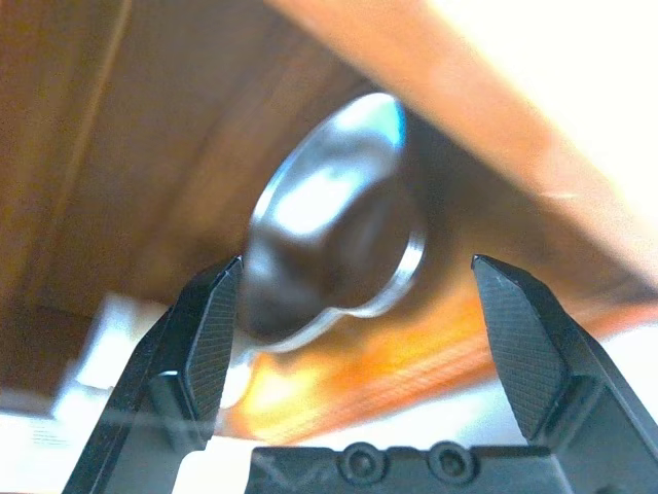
Query: How do the spot at pixel (x=499, y=337) and the spot at pixel (x=140, y=425) compare, which is closer to the camera? Use a full sentence.
Result: Of the spot at pixel (x=499, y=337) and the spot at pixel (x=140, y=425), nearest the camera position is the spot at pixel (x=140, y=425).
Query: What distance separates the spot at pixel (x=196, y=424) from the camera, in centimetres? Use a full sentence.
Result: Measured from the camera, the spot at pixel (x=196, y=424) is 7.5 cm away.
Query: Estimate depth: the spot at pixel (x=533, y=378). (Unit: centimetres) Use a full sentence.
Result: Along the camera's viewing axis, the spot at pixel (x=533, y=378) is 8.0 cm out.
Query: What's the length of the vector from the spot at pixel (x=135, y=359) to the spot at pixel (x=140, y=425), in centimetres? Use a full sentence.
Result: The 3D distance between the spot at pixel (x=135, y=359) and the spot at pixel (x=140, y=425) comes to 1.2 cm.
